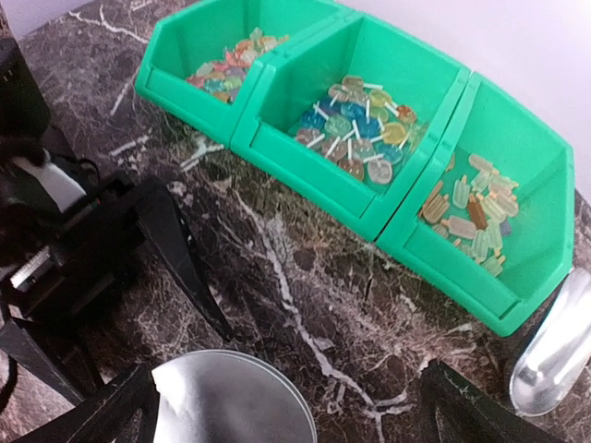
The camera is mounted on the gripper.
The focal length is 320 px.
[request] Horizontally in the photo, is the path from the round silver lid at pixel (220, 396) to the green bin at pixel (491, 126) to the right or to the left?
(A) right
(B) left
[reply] (A) right
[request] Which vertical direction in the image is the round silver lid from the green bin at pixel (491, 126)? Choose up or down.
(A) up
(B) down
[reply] (B) down
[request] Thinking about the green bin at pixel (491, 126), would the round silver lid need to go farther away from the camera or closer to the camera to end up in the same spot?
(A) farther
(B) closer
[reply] (A) farther
